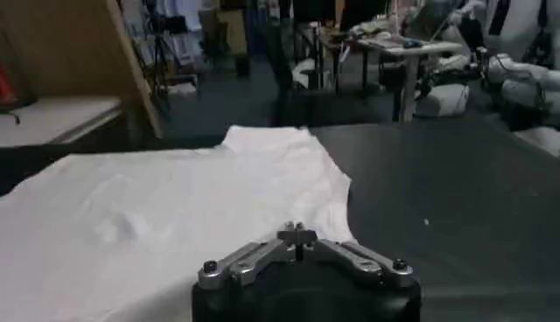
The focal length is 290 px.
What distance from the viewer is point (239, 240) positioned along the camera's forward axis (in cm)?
36.6

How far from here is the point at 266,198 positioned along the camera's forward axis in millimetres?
447

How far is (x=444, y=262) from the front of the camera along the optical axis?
306 millimetres

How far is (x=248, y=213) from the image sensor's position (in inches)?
16.39

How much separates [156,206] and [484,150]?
0.59 m

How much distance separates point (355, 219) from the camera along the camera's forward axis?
0.39 meters

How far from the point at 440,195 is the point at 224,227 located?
315 millimetres

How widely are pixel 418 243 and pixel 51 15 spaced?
171.1cm

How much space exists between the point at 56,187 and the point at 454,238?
683 millimetres

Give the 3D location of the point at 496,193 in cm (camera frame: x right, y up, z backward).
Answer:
(30.8, -4.2, -40.5)

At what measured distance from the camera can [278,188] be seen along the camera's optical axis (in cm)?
46.8

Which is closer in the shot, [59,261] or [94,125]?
[59,261]

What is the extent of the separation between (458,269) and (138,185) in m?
0.51

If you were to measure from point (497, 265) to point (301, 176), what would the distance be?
0.29 m

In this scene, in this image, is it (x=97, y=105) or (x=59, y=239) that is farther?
(x=97, y=105)

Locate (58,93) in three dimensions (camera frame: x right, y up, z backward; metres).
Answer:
(-1.135, 0.361, -1.424)

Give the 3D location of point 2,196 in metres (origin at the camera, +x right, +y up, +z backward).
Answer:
(-0.543, -0.061, -0.547)

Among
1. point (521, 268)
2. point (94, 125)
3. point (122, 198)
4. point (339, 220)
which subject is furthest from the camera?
point (94, 125)

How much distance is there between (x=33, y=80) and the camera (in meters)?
1.39

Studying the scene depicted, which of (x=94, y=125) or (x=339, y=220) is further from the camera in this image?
(x=94, y=125)

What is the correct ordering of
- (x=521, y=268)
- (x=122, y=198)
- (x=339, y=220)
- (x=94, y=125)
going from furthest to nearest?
(x=94, y=125), (x=122, y=198), (x=339, y=220), (x=521, y=268)

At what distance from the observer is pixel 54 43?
1327mm

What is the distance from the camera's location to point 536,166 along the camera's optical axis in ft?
1.50
